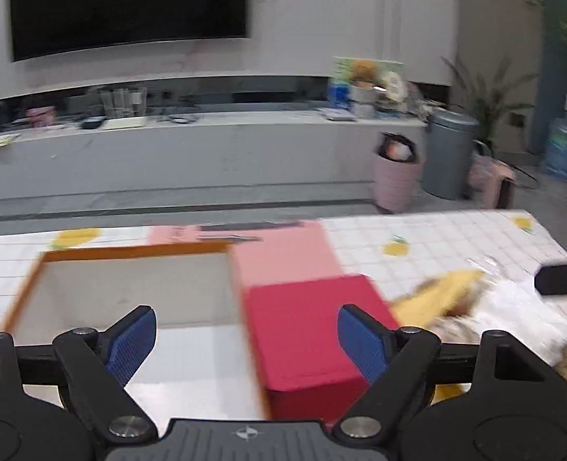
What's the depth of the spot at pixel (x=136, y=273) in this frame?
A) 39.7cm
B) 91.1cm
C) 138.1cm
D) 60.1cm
A)

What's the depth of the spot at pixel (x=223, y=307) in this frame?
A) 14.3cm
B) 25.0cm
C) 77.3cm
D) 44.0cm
D)

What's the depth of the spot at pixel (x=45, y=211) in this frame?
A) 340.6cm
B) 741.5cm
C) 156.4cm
C)

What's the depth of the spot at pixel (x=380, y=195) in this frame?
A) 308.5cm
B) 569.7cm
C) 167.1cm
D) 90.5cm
C)

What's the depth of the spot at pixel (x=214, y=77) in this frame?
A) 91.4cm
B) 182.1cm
B)

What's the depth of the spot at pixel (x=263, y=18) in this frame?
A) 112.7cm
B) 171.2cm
B)

